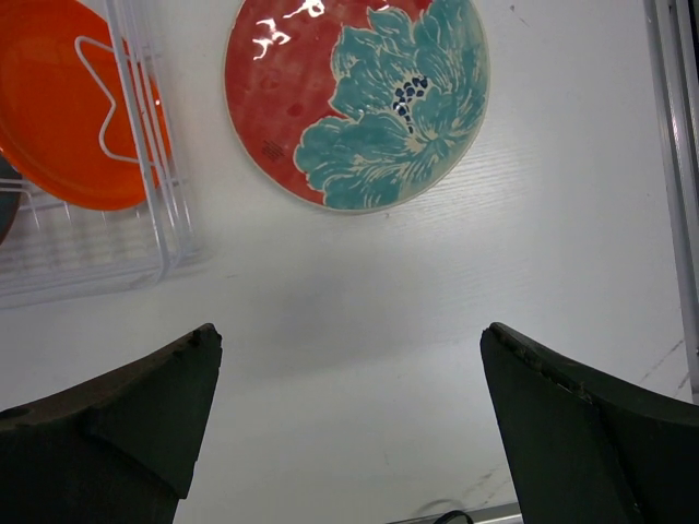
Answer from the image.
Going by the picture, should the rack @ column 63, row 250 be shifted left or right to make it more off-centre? left
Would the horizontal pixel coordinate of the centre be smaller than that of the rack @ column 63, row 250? no
